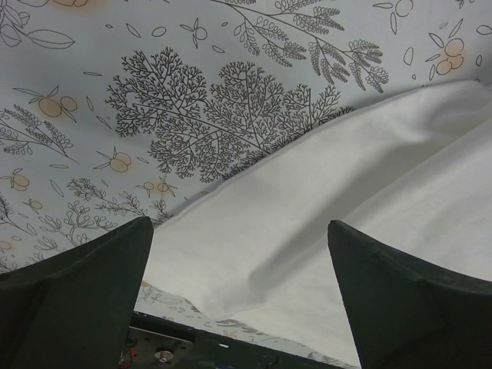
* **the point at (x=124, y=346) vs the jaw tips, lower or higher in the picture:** Lower
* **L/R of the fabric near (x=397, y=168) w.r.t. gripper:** Right
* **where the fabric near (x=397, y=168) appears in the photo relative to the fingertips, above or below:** Above
